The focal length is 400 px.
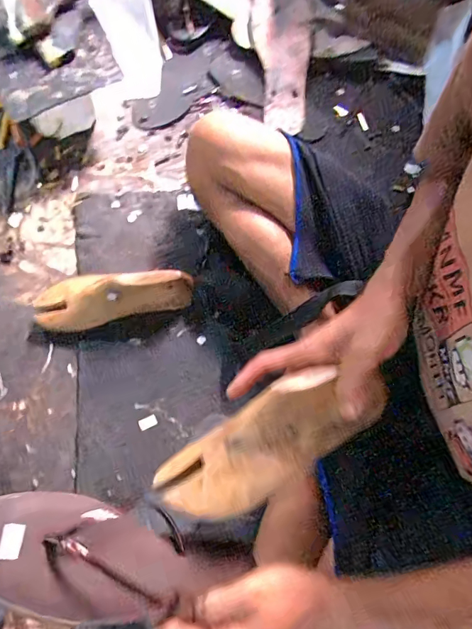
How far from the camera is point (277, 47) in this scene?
712mm

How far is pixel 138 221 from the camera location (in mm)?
639

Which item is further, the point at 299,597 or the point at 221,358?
the point at 221,358

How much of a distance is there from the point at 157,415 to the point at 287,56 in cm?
62.7

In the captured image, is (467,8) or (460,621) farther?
(467,8)

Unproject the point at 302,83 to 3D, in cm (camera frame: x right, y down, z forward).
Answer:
(11.0, -38.7, 71.8)

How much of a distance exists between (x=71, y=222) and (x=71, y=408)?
0.968 feet

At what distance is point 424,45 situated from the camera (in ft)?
2.383

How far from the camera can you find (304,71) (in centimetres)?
71.7

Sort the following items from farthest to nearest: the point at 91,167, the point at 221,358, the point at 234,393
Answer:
the point at 91,167 → the point at 221,358 → the point at 234,393

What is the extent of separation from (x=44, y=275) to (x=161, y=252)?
0.185 metres

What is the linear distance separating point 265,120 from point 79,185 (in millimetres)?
331

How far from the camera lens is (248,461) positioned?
1.107ft

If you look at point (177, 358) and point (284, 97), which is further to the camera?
point (284, 97)

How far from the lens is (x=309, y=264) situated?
508 mm

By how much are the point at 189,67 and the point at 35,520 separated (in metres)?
0.743

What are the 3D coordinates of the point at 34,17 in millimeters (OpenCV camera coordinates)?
(-293, -429, 598)

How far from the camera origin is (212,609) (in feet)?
1.024

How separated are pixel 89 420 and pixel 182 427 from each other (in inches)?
5.37

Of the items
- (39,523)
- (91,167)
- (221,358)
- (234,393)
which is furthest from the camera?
(91,167)

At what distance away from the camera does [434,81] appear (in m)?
0.713

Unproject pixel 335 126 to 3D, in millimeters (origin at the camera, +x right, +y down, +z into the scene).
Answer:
(164, -313, 713)

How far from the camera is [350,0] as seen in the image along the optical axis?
0.727 meters
